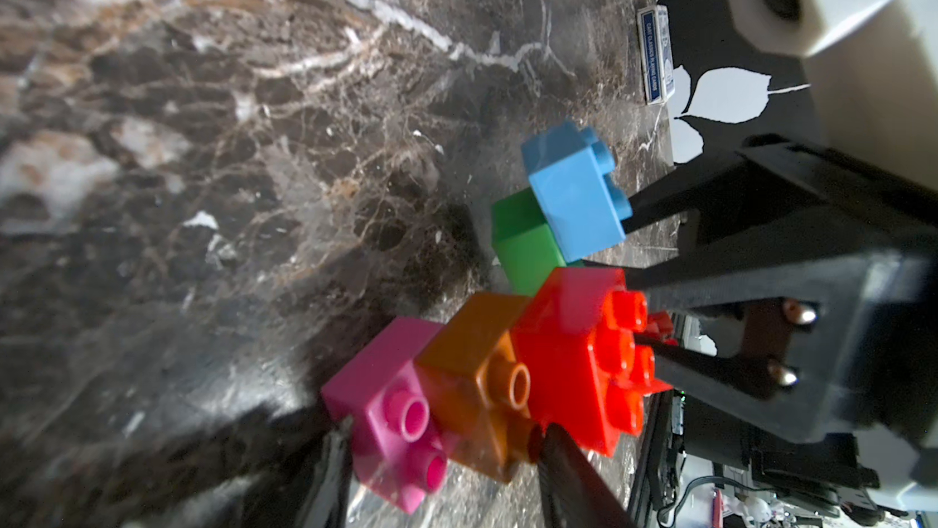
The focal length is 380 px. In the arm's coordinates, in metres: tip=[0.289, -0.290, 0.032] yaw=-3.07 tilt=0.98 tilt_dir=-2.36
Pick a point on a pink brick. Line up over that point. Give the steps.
Pink brick: at (399, 458)
Where the gripper would land: (436, 441)
Gap right in the picture ≈ -0.009 m
Gap up in the picture ≈ -0.002 m
Picture right, in the arm's axes = (cos(yaw), sin(yaw)) = (cos(-3.07), sin(-3.07)) = (-0.997, -0.072)
Picture up, in the arm's axes = (-sin(yaw), cos(yaw)) = (0.072, -0.997)
Move = gap right * picture right + gap up * picture up = -0.009 * (-0.997, -0.072) + (-0.002) * (0.072, -0.997) = (0.009, 0.003) m
Target = tip + move = (0.289, -0.290) + (0.009, 0.003) = (0.298, -0.287) m
Distance to move = sqrt(0.009^2 + 0.003^2) = 0.009 m
Lined up before the move (within 0.02 m)? 0.009 < 0.02, so yes
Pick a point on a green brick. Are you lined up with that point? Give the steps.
Green brick: at (521, 240)
Where the gripper would land: (436, 441)
Gap right in the picture ≈ 0.035 m
Gap up in the picture ≈ 0.049 m
Picture right, in the arm's axes = (cos(yaw), sin(yaw)) = (cos(-3.07), sin(-3.07)) = (-0.997, -0.072)
Picture up, in the arm's axes = (-sin(yaw), cos(yaw)) = (0.072, -0.997)
Move = gap right * picture right + gap up * picture up = 0.035 * (-0.997, -0.072) + 0.049 * (0.072, -0.997) = (-0.031, -0.051) m
Target = tip + move = (0.289, -0.290) + (-0.031, -0.051) = (0.258, -0.341) m
Distance to move = sqrt((-0.031)^2 + (-0.051)^2) = 0.060 m
Lined up (within 0.02 m)? 0.060 >= 0.02, so no
